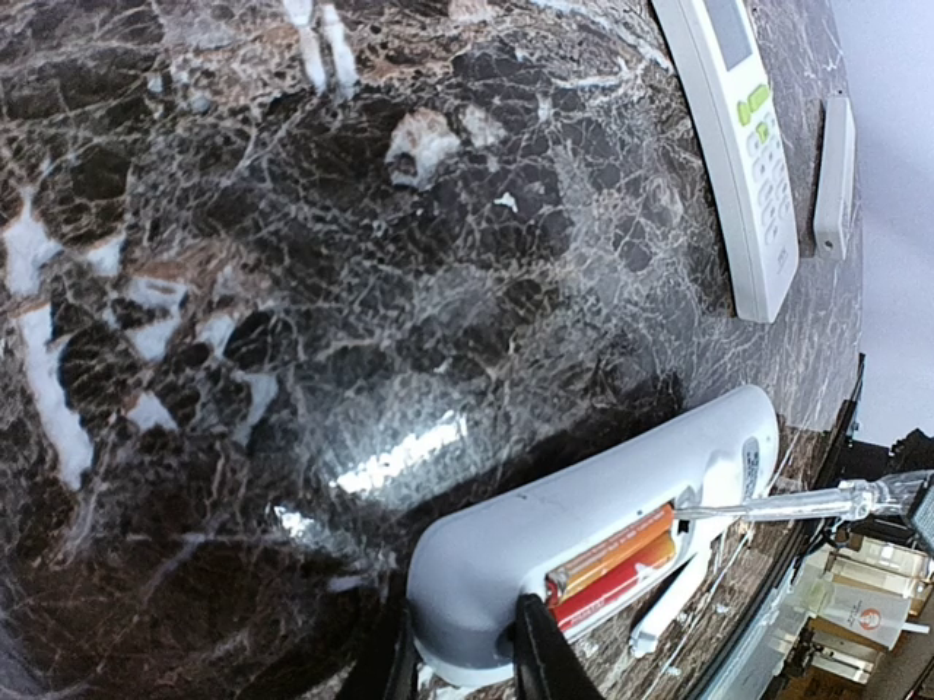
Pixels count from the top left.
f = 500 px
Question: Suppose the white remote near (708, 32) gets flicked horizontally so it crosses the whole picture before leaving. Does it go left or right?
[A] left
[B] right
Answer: A

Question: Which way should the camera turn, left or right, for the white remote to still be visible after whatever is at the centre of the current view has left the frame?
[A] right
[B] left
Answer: A

